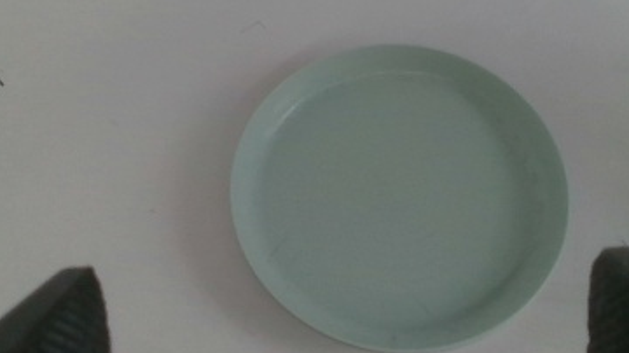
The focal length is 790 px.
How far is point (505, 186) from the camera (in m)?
0.471
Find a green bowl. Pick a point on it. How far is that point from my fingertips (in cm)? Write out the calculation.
Where the fingertips would meet: pixel (354, 323), depth ≈ 11.9 cm
Green bowl: pixel (400, 196), depth ≈ 46.7 cm
Forward = object depth − fingertip depth = 46.7 − 11.9 = 34.8 cm
Right of the fingertips ≈ 3.9 cm
Down from the fingertips ≈ 1.6 cm
Total distance = √(forward² + right² + down²) = √(34.8² + 3.9² + 1.6²) = 35.1 cm
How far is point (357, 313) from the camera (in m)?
0.427
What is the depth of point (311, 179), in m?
0.474
